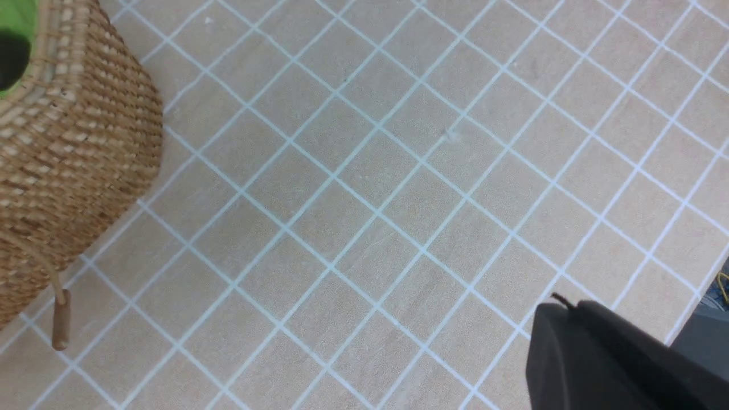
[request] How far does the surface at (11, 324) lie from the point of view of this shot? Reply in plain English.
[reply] The distance between the camera and the surface at (11, 324) comes out to 12.4 in.
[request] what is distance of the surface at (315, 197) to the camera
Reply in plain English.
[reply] From the viewpoint of this photo, the surface at (315, 197) is 13.5 in away.
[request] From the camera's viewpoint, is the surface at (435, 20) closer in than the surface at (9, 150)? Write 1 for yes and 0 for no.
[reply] 0
